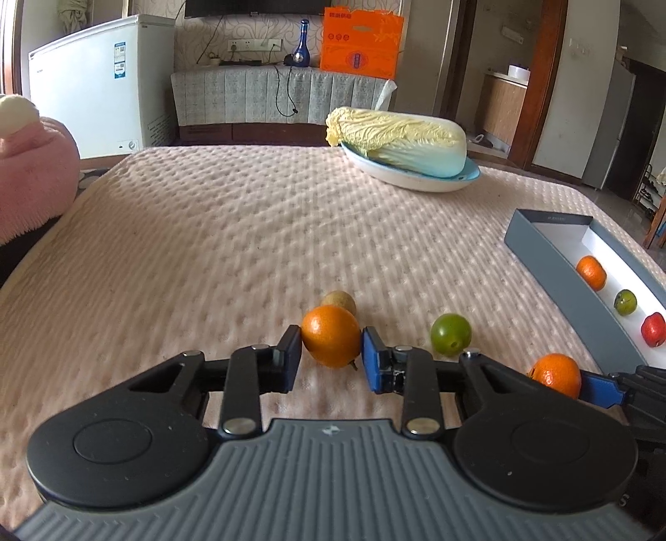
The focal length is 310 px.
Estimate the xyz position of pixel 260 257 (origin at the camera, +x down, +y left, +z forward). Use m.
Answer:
(-0.003, 0.057, 0.242)

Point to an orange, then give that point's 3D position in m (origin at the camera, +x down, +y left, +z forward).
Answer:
(331, 341), at (0.037, 0.000, 0.139)

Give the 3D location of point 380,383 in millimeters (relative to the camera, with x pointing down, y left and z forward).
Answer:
(43, -17, 103)

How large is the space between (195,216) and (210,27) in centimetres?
197.0

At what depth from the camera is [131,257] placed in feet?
0.718

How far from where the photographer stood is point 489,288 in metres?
0.242

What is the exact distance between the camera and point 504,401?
2.53 inches

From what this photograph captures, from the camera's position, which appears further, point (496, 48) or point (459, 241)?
point (496, 48)

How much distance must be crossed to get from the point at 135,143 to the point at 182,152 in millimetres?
1284

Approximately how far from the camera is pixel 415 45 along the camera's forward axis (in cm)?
163.1

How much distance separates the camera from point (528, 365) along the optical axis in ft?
0.590

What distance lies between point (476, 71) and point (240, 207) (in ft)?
11.964

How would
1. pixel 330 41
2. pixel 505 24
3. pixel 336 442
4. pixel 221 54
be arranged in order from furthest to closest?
pixel 505 24, pixel 221 54, pixel 330 41, pixel 336 442

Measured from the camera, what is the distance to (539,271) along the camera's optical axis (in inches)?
9.95

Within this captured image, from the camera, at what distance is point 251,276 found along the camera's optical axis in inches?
8.81

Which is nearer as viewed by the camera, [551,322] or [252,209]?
[551,322]

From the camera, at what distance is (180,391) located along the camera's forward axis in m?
0.071

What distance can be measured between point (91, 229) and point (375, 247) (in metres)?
0.280
